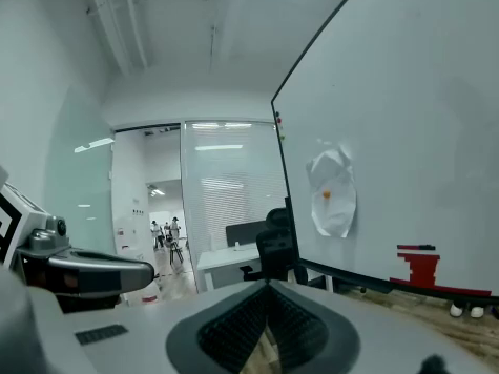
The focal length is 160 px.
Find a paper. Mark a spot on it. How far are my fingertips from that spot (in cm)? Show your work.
Where the fingertips would meet: pixel (257, 277), depth ≈ 10.7 cm
Paper: pixel (333, 192), depth ≈ 51.3 cm
Ahead = object depth - fingertip depth = 51.3 - 10.7 = 40.6 cm
Right of the fingertips ≈ 23.1 cm
Down from the fingertips ≈ -8.8 cm
Straight-line distance = √(ahead² + right² + down²) = √(40.6² + 23.1² + (-8.8)²) = 47.5 cm
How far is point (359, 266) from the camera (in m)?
0.43
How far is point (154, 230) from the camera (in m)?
3.31
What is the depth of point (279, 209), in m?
1.12
